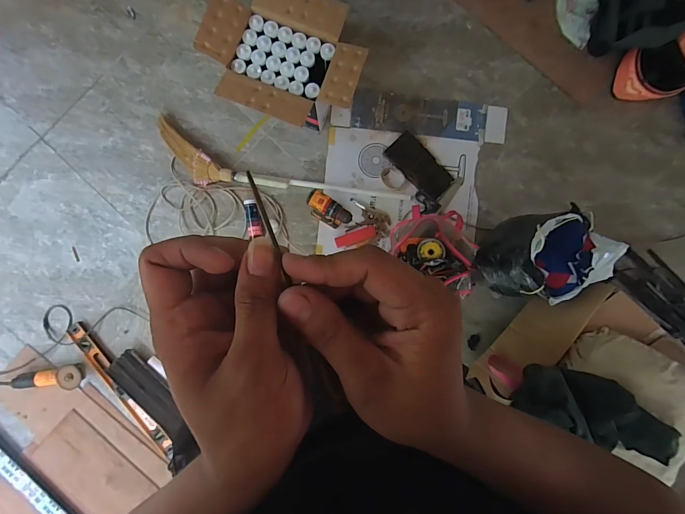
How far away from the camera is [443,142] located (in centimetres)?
130.4

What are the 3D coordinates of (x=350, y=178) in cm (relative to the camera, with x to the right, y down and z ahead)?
(3.2, -29.9, 129.8)

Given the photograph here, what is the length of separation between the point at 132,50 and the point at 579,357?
1855 millimetres

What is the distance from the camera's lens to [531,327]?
1049 mm

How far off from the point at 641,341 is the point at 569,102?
0.944 m

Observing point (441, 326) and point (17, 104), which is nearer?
point (441, 326)

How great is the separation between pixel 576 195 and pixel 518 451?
137.3cm

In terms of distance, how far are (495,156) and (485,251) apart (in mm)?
411

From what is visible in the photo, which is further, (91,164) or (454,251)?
(91,164)

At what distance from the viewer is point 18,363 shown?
128.7cm

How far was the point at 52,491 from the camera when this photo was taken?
123.3cm

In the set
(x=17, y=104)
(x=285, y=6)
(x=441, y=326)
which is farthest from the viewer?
(x=17, y=104)

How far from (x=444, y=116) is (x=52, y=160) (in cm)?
149.0

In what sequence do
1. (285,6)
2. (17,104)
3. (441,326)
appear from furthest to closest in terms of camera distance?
(17,104)
(285,6)
(441,326)

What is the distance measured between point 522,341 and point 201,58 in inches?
58.74

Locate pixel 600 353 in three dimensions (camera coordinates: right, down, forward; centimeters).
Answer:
(73.1, 27.4, 97.0)

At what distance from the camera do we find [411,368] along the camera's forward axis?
16.7 cm

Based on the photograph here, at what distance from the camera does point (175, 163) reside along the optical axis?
4.178 ft

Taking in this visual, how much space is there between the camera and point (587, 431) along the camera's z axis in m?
0.852

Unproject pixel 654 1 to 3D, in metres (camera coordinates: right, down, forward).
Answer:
(1.008, -0.826, 1.105)

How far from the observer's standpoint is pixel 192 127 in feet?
4.228

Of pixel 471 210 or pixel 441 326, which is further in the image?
pixel 471 210

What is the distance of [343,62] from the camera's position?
1059mm
